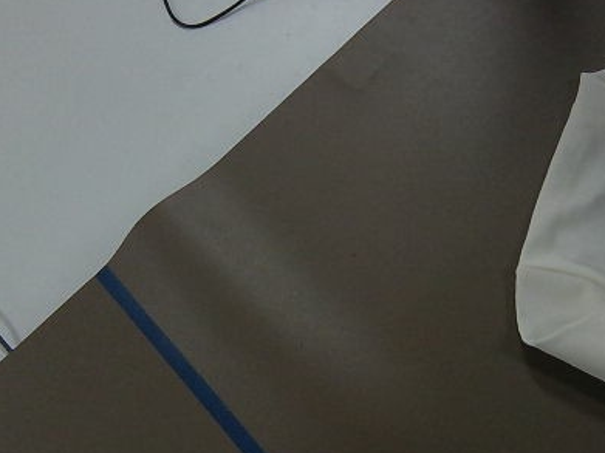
Q: camera to point x=218, y=258 distance pls
(Unit: centimetres) Number only.
A: 46
Q: From where this photo was taken, how far away is point x=500, y=330? (Unit: centimetres) Number only.
A: 39
Q: Find the distance between point x=191, y=268 and the camera. (Unit: centimetres) Number only.
A: 46
Q: the camera and point x=109, y=350 less than 100 cm apart?
A: Yes
